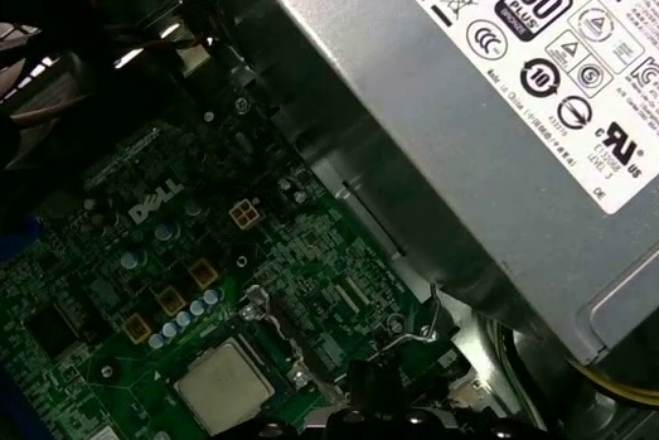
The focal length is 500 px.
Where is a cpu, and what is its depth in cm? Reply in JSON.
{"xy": [222, 385], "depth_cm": 21.0}
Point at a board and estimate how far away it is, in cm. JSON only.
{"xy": [308, 275], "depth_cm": 22.2}
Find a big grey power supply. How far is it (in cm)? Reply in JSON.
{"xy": [510, 67], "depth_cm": 8.5}
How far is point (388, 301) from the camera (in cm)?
22.1
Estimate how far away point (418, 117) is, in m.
0.09
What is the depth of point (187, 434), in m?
0.21
